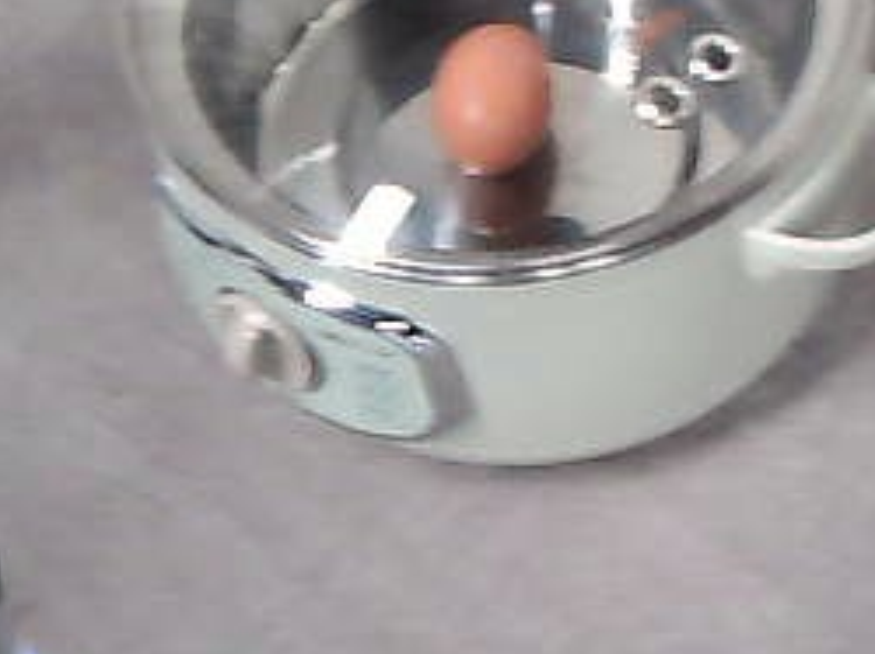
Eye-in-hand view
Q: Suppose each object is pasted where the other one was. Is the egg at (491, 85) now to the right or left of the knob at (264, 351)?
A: left
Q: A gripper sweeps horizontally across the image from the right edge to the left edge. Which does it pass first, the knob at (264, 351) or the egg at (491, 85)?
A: the egg
